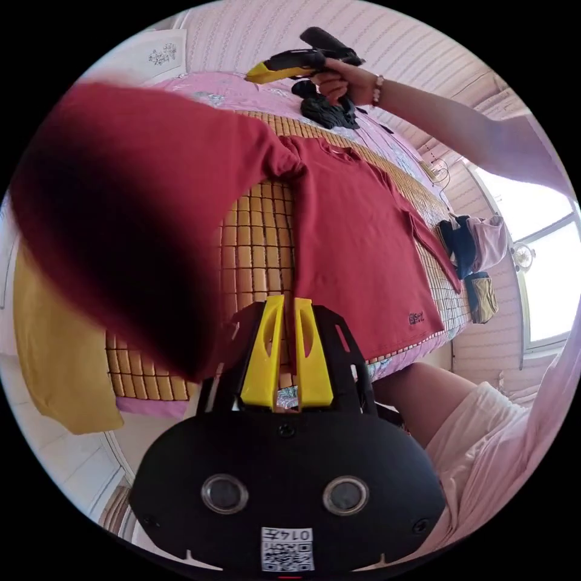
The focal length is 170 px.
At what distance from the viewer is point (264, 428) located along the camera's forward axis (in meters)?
0.05

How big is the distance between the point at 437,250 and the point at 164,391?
2.894ft

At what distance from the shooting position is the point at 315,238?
30.3cm

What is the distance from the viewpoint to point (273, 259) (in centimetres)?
27.5

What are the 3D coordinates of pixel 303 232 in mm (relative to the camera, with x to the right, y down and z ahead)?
(19, -114, 292)

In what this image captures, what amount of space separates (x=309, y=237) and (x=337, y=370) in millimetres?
265

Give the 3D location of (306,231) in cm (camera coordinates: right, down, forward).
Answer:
(2.4, -11.8, 29.6)

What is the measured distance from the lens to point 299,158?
30.3 cm

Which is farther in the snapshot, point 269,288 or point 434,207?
point 434,207

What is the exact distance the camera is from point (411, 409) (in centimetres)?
33.3

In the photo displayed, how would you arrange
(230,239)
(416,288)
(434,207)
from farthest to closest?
(434,207), (416,288), (230,239)

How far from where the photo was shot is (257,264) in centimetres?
26.3

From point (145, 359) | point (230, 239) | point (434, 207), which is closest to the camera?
point (145, 359)

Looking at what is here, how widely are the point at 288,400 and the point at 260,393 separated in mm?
232

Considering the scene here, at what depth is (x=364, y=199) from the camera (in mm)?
397

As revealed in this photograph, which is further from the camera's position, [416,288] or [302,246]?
[416,288]

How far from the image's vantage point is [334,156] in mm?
406

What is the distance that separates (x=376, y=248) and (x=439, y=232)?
22.09 inches

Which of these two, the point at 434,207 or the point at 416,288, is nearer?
the point at 416,288

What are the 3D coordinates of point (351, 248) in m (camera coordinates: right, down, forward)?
(0.121, -0.100, 0.333)

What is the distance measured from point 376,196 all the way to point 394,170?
1.322 ft

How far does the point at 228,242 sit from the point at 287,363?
21.2cm

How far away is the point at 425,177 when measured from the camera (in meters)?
0.81
